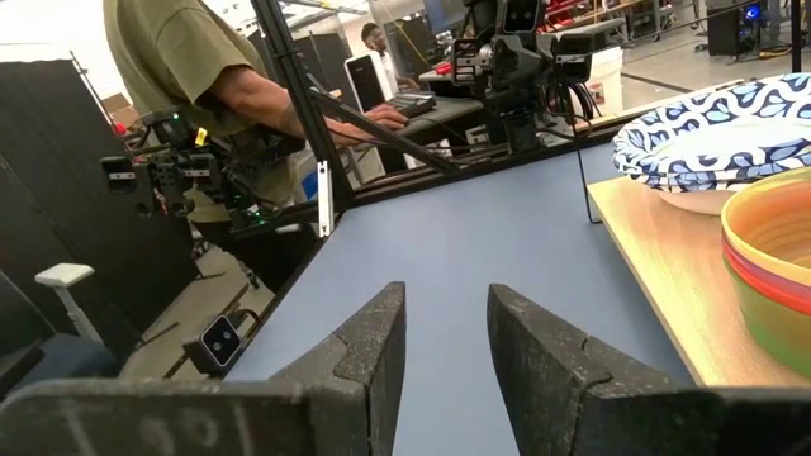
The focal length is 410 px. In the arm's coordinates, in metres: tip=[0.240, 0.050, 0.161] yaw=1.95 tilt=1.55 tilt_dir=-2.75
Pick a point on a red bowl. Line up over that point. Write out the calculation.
Red bowl: at (787, 291)
Going straight down, the gripper lands: below the picture
Gap right in the picture: about 0.126 m
Gap up in the picture: about 0.050 m
Picture right, in the arm's axes = (cos(yaw), sin(yaw)) = (cos(1.95), sin(1.95)) = (-0.370, 0.929)
Picture up, in the arm's axes = (-sin(yaw), cos(yaw)) = (-0.929, -0.370)
Move = gap right * picture right + gap up * picture up = 0.126 * (-0.370, 0.929) + 0.050 * (-0.929, -0.370) = (-0.093, 0.099) m
Target = tip + move = (0.240, 0.050) + (-0.093, 0.099) = (0.147, 0.149) m
Length of the move = sqrt((-0.093)^2 + 0.099^2) = 0.136 m
Lined up before moving (within 0.02 m)? 0.136 >= 0.02, so no
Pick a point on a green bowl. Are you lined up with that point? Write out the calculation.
Green bowl: at (778, 324)
Going straight down, the gripper lands: below the picture
Gap right in the picture: about 0.129 m
Gap up in the picture: about 0.055 m
Picture right, in the arm's axes = (cos(yaw), sin(yaw)) = (cos(1.95), sin(1.95)) = (-0.370, 0.929)
Picture up, in the arm's axes = (-sin(yaw), cos(yaw)) = (-0.929, -0.370)
Move = gap right * picture right + gap up * picture up = 0.129 * (-0.370, 0.929) + 0.055 * (-0.929, -0.370) = (-0.099, 0.099) m
Target = tip + move = (0.240, 0.050) + (-0.099, 0.099) = (0.141, 0.149) m
Length of the move = sqrt((-0.099)^2 + 0.099^2) = 0.140 m
Lined up (within 0.02 m)? 0.140 >= 0.02, so no
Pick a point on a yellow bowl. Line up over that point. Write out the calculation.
Yellow bowl: at (767, 210)
Going straight down, the gripper lands: below the picture
Gap right in the picture: about 0.166 m
Gap up in the picture: about 0.111 m
Picture right, in the arm's axes = (cos(yaw), sin(yaw)) = (cos(1.95), sin(1.95)) = (-0.370, 0.929)
Picture up, in the arm's axes = (-sin(yaw), cos(yaw)) = (-0.929, -0.370)
Move = gap right * picture right + gap up * picture up = 0.166 * (-0.370, 0.929) + 0.111 * (-0.929, -0.370) = (-0.165, 0.113) m
Target = tip + move = (0.240, 0.050) + (-0.165, 0.113) = (0.075, 0.163) m
Length of the move = sqrt((-0.165)^2 + 0.113^2) = 0.200 m
Lined up before moving (within 0.02 m)? 0.200 >= 0.02, so no
